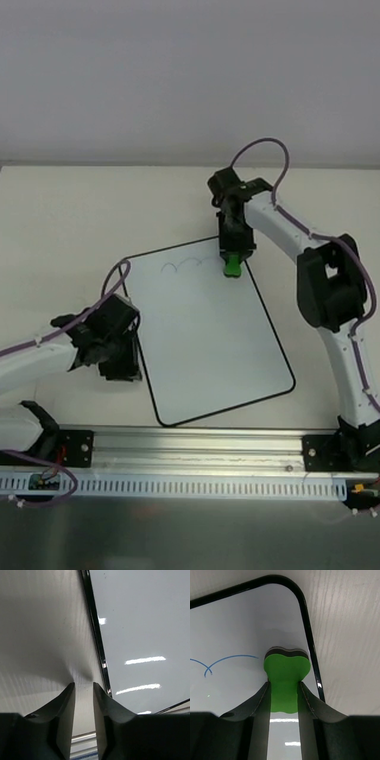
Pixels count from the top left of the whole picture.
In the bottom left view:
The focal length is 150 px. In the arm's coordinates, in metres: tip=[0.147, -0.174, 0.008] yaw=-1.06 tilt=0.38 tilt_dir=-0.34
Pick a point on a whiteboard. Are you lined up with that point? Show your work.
Whiteboard: pixel (147, 629)
Where the gripper would land: (81, 684)
Offset right in the picture ≈ 0.064 m
Offset up in the picture ≈ 0.050 m
Picture right, in the arm's axes = (cos(yaw), sin(yaw)) = (cos(-1.06), sin(-1.06)) = (0.489, -0.872)
Picture up, in the arm's axes = (-sin(yaw), cos(yaw)) = (0.872, 0.489)
Move = offset right × picture right + offset up × picture up = 0.064 × (0.489, -0.872) + 0.050 × (0.872, 0.489) = (0.075, -0.031) m
New position = tip + move = (0.147, -0.174) + (0.075, -0.031) = (0.222, -0.205) m
Length of the move = √(0.075² + (-0.031)²) = 0.081 m
Lined up (within 0.02 m)? 0.081 ≥ 0.02, so no
